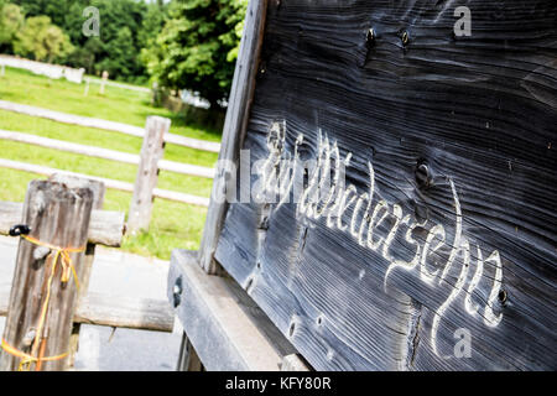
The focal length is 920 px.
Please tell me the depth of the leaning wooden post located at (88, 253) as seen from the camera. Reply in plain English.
The leaning wooden post located at (88, 253) sits about 7.8 feet away.
